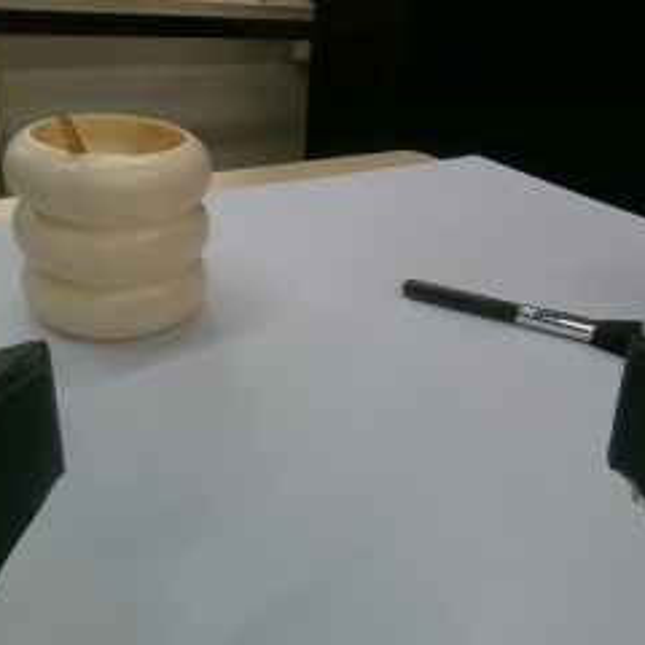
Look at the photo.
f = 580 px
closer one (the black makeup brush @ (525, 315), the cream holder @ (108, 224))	The cream holder.
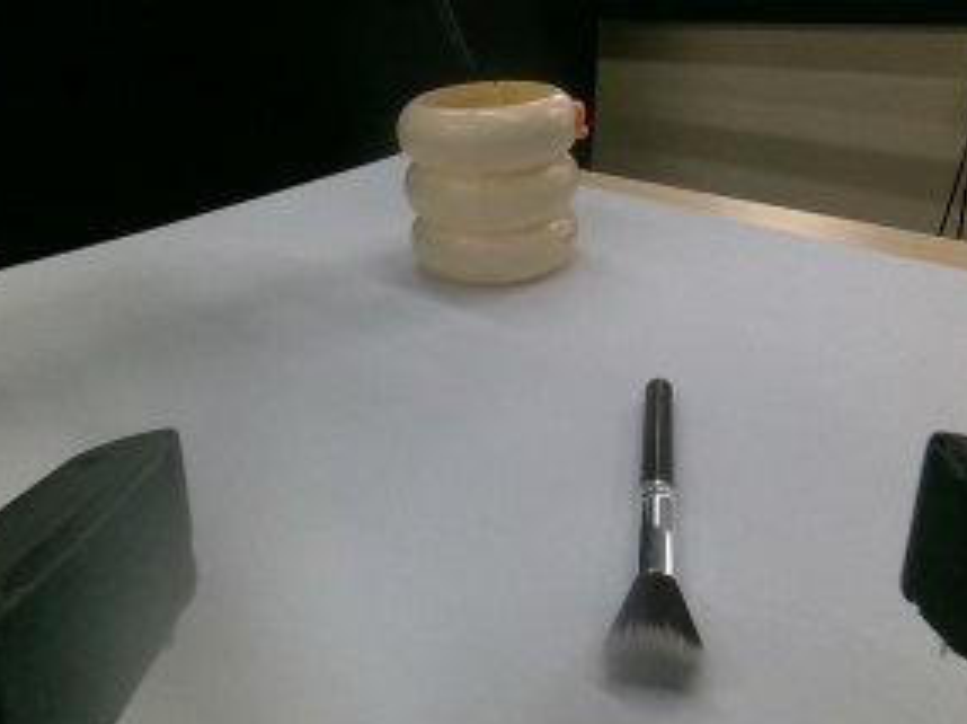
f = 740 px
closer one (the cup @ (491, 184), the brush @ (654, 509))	The brush.
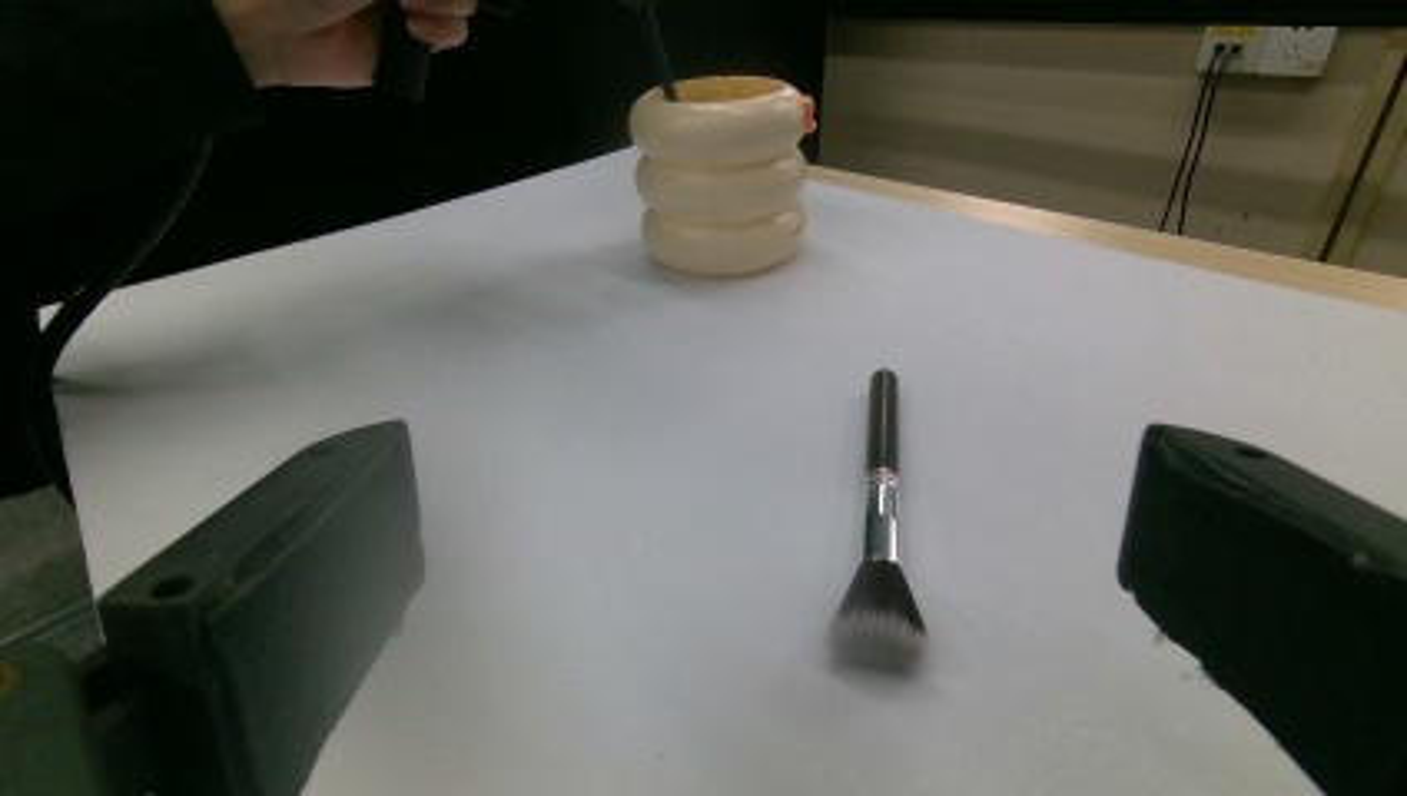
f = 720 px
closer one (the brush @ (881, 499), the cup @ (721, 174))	The brush.
